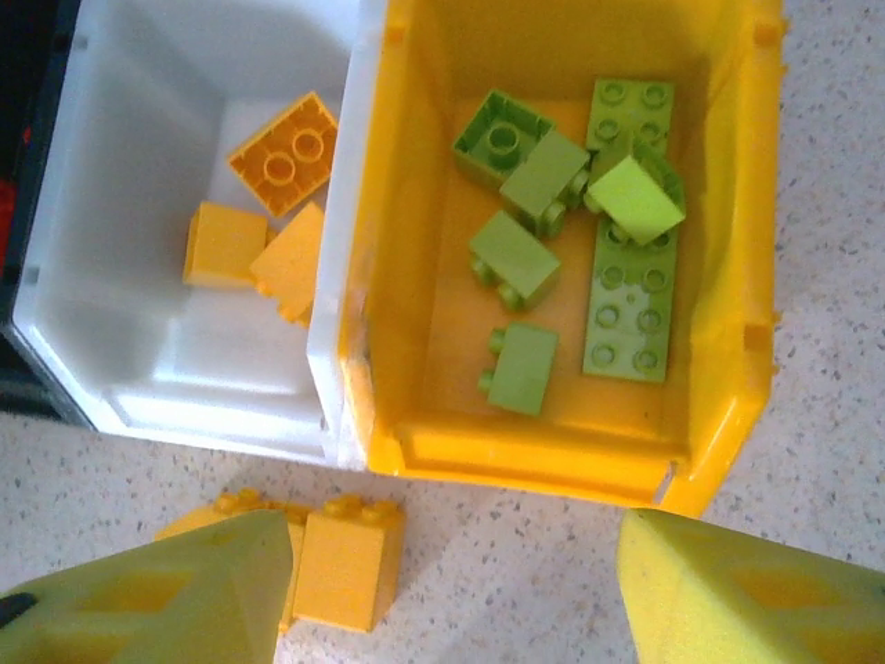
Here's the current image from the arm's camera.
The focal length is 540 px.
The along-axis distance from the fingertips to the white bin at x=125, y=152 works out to 155 mm.
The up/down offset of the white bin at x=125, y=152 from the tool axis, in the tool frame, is 44 mm up.
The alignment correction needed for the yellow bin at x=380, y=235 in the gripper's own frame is 22 mm left and 26 mm up.
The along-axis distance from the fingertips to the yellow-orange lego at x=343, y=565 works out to 76 mm.
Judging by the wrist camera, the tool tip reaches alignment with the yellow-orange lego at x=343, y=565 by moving down.
